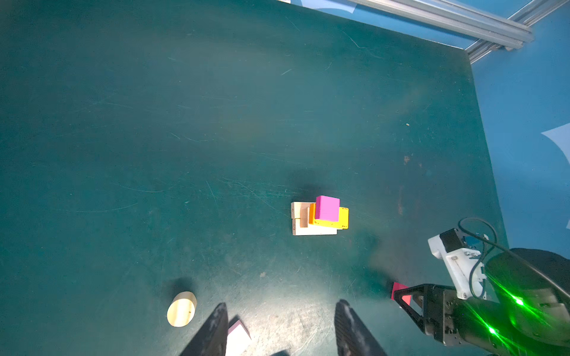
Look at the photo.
> To pick up the pink block seen at (327, 205), how wide is it across (cm)? Answer in JSON.
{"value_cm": 3.3}
> What's the distance to the pink block seen at (327, 205) from the camera position (cm)? Answer in JSON.
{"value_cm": 27.0}
